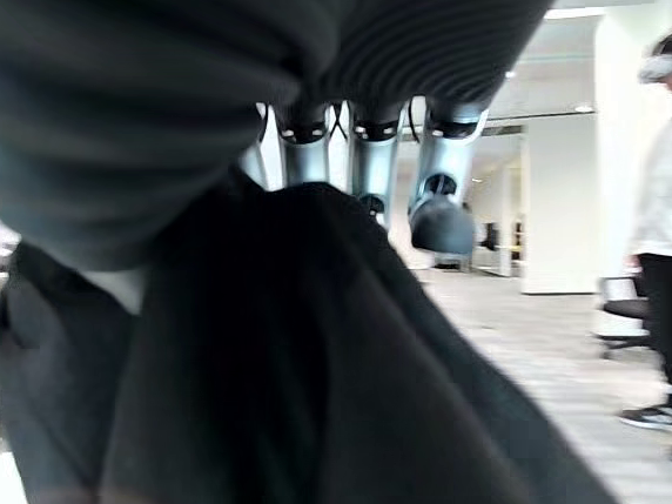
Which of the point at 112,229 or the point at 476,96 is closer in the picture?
the point at 112,229

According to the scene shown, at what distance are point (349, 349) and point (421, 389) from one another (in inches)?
0.62

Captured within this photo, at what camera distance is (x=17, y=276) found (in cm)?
9.2

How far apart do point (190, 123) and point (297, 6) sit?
0.025 metres

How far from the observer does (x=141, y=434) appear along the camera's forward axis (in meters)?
0.082

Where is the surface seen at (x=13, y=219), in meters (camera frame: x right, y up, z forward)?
(-0.060, 0.006, 0.067)

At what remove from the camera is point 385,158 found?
15.2cm

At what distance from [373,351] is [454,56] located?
0.070 m

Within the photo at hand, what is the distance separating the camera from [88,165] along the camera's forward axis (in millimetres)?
60

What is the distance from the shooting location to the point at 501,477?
6.4 centimetres

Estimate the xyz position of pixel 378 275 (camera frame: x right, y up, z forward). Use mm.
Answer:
(10, -6, 86)

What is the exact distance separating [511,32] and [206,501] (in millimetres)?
124

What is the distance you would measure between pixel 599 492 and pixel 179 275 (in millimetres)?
120

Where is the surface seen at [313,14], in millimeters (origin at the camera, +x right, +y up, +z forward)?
(-4, 38, 61)

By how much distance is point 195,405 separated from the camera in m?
0.087

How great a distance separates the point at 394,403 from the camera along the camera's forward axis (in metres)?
0.068

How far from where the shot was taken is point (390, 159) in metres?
0.154

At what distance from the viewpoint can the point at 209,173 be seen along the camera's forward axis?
0.242 ft

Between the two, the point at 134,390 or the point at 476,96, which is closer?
the point at 134,390

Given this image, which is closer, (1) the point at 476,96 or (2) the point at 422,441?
(2) the point at 422,441
